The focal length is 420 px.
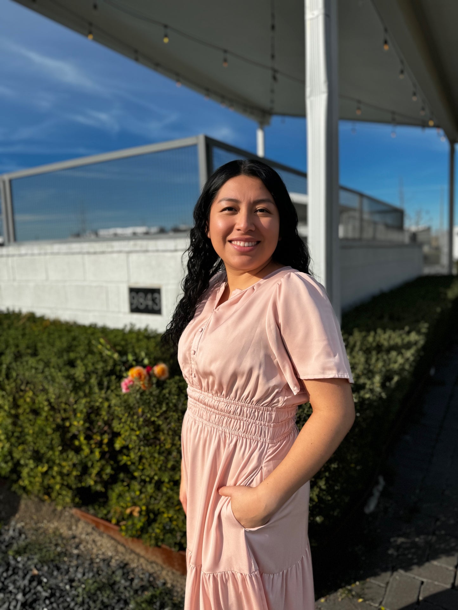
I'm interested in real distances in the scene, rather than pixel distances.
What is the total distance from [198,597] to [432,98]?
975 centimetres

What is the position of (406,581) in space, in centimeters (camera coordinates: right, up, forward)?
(98, -153, 231)

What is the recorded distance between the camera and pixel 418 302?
21.6ft

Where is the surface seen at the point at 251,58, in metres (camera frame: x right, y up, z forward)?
(0.41, 4.40, 7.47)

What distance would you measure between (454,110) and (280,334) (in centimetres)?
1200

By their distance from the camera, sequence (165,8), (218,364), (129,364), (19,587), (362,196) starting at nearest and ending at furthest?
(218,364) → (19,587) → (129,364) → (165,8) → (362,196)

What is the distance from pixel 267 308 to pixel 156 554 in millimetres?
1983

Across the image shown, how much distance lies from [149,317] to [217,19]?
4.71m

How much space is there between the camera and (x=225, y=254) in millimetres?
1243

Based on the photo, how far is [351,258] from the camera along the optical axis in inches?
242

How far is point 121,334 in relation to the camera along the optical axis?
156 inches

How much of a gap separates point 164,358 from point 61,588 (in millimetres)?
1490

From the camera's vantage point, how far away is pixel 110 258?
4.61 meters

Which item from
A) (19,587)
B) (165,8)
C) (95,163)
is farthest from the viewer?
(165,8)

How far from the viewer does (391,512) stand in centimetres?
292

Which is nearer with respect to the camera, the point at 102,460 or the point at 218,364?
the point at 218,364

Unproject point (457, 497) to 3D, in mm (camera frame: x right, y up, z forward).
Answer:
(1694, -1427, 3098)

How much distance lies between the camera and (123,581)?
7.54 ft

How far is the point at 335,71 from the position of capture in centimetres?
356

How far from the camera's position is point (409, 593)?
223cm

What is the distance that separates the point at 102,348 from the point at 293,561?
2.41m

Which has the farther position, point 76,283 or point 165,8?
point 165,8

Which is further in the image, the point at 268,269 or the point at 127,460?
the point at 127,460
